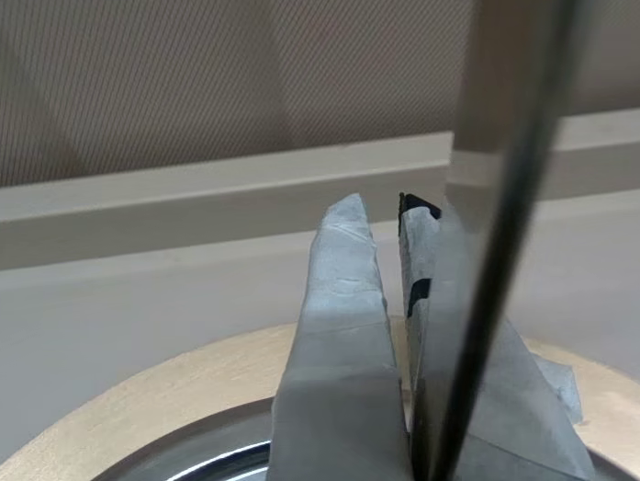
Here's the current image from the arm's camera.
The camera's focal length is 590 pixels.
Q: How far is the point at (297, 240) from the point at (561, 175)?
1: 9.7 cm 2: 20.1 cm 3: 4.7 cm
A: 1
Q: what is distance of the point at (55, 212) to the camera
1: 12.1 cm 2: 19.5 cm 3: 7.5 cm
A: 2
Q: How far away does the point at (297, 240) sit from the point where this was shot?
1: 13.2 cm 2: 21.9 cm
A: 2
